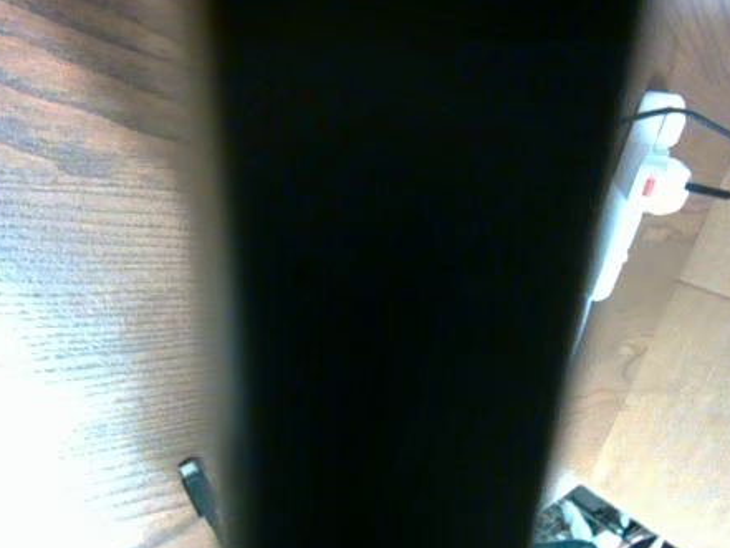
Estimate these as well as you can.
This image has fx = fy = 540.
please estimate depth for pixel (x=667, y=32)
Roughly is fine. -> approximately 20 inches
Please determine how far apart pixel (x=201, y=388) and pixel (x=151, y=475) are. Roughly is fine. -> approximately 2 inches
What's the length of the vector from pixel (x=181, y=206) to pixel (x=667, y=32)? Roughly is fine. -> approximately 19 inches
How long would a straight line from pixel (x=93, y=181) to pixel (x=244, y=297) be? Roughly is fine. -> approximately 3 inches
What depth does the camera see pixel (x=201, y=388) at? Roughly is fine. -> approximately 11 inches
